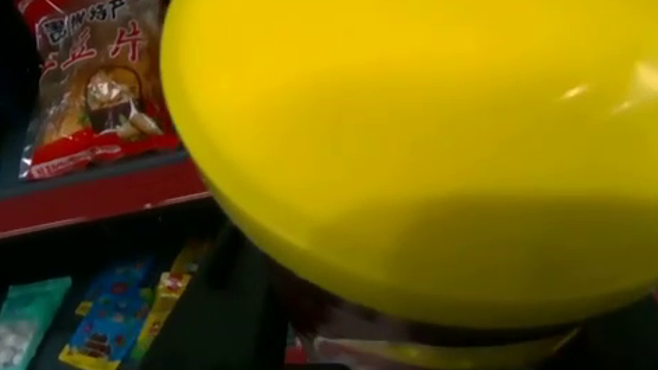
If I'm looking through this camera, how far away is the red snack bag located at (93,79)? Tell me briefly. Its depth is about 19.9 in.
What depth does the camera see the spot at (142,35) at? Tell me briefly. Close to 20.5 in.
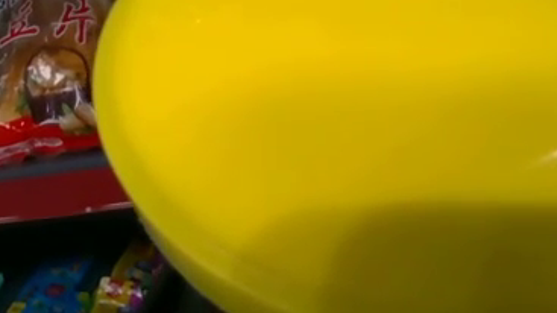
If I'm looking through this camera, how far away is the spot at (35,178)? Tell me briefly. Its depth is about 18.7 in.
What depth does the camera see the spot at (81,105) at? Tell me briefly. Close to 18.8 in.
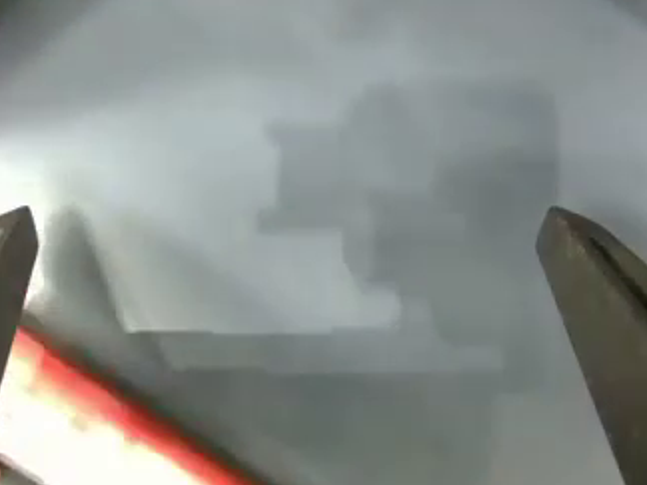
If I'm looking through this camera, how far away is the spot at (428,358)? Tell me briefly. Its depth is about 6.1 in.
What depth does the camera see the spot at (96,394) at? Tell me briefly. Close to 5.3 in.
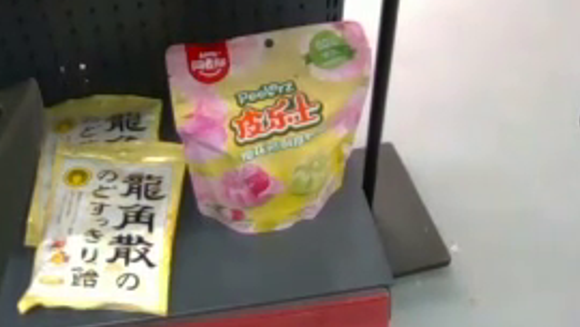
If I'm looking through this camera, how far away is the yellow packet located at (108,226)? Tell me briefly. Its depth is about 26.3 in.
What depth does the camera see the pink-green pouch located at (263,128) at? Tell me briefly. Close to 24.4 in.
